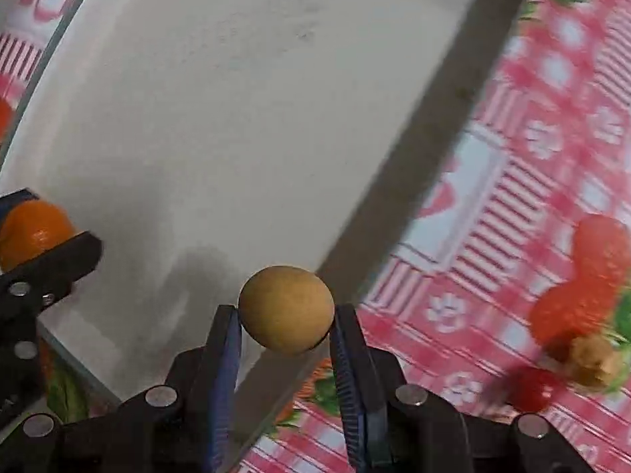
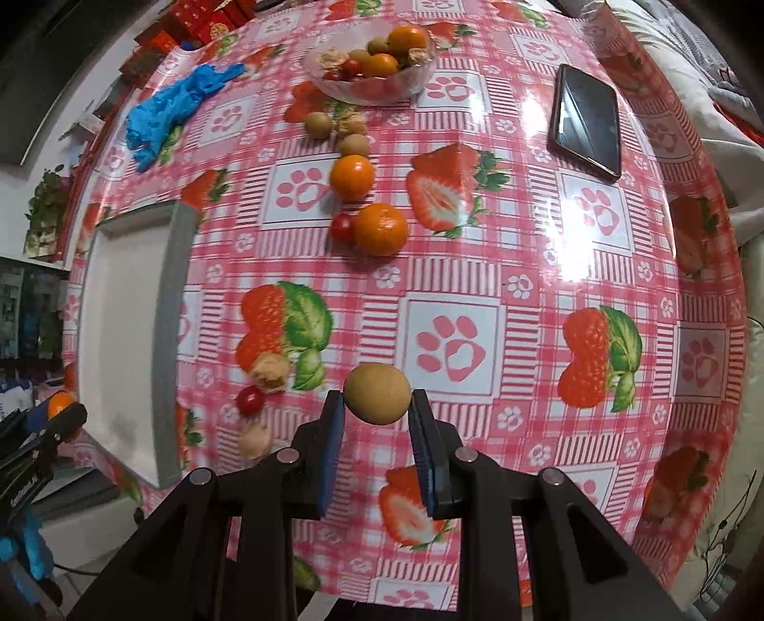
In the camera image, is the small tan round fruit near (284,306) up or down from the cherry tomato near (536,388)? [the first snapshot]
up
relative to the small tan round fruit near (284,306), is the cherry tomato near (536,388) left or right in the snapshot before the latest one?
right
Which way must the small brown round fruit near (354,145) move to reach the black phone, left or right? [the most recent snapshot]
right
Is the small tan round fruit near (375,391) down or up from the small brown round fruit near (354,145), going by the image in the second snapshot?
down
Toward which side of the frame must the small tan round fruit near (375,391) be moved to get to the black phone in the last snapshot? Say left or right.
right
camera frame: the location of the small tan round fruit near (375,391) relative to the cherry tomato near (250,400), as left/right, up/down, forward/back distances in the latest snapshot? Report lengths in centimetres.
right 9.6 cm, up 3.3 cm and back 9.9 cm
